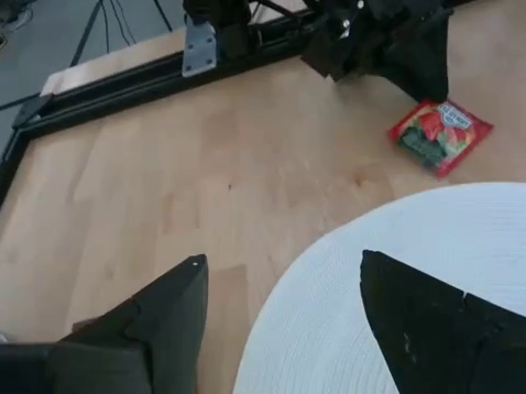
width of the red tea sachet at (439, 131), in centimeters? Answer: Approx. 6.0 centimeters.
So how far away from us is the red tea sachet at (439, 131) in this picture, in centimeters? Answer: Approx. 31.1 centimeters.
